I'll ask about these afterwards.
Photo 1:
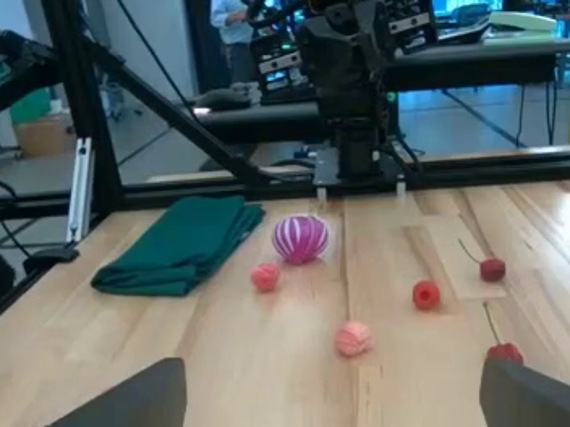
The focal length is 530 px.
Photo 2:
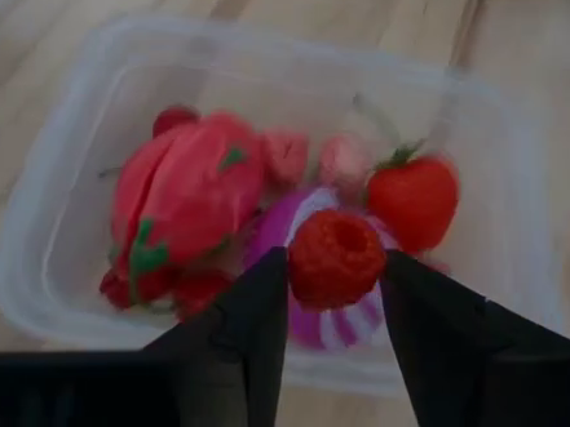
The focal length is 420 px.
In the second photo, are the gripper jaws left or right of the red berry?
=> right
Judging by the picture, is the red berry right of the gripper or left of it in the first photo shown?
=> right
